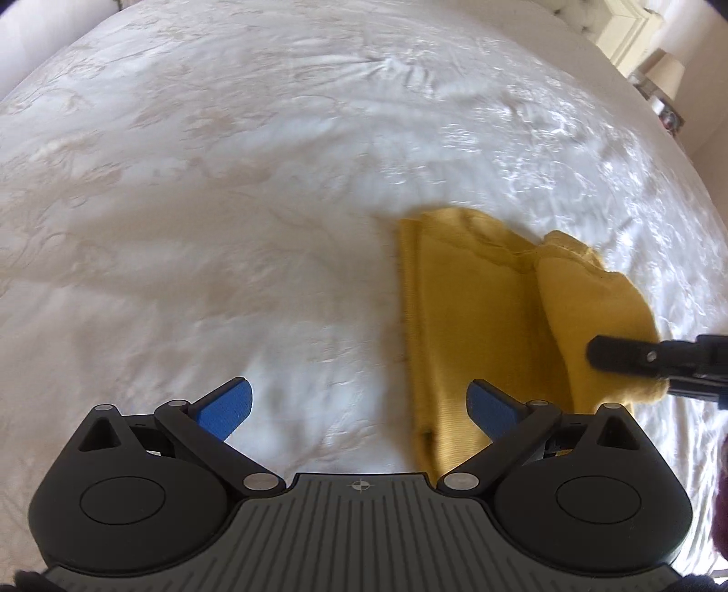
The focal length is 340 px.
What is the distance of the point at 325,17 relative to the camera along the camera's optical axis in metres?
0.418

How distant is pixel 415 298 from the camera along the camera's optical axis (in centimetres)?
22.0

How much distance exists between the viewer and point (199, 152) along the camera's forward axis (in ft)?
0.786

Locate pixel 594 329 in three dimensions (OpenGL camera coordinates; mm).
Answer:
(143, -16, -168)

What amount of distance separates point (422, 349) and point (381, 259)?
0.219 feet

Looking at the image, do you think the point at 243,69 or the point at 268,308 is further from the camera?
the point at 243,69

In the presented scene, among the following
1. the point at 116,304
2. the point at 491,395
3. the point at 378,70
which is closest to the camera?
the point at 491,395

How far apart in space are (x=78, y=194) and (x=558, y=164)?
20.82 inches

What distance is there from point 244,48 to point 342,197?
30.0 centimetres

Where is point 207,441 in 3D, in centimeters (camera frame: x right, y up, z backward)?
(-3.8, -3.4, -7.3)

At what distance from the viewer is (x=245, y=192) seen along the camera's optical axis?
0.228 m

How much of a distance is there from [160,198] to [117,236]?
4.4cm

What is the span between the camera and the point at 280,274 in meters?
0.205

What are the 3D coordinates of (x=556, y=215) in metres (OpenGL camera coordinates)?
(0.213, 0.096, -0.311)

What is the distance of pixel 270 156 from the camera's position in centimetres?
25.0

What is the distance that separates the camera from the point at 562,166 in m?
0.362

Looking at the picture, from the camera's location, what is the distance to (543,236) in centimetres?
29.1

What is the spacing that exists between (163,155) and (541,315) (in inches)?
13.23

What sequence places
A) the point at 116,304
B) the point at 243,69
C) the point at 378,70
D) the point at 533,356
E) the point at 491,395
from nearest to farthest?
1. the point at 491,395
2. the point at 116,304
3. the point at 533,356
4. the point at 243,69
5. the point at 378,70

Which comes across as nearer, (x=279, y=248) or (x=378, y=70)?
(x=279, y=248)

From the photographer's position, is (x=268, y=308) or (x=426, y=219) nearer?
(x=268, y=308)

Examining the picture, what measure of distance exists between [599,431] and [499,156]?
33.9 centimetres

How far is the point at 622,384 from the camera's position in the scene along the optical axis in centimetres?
14.1
